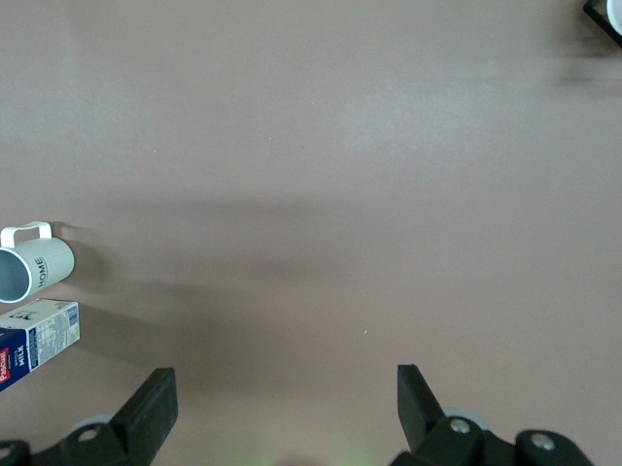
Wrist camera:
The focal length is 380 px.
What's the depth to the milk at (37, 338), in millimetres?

The depth is 550 mm.

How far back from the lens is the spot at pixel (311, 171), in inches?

Estimated at 22.3 in.

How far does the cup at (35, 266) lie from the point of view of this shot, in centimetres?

The depth is 54.4 cm.

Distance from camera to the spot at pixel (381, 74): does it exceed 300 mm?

Yes.

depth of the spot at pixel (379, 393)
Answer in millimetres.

Depth: 632 mm.

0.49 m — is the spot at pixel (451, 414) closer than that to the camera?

No.

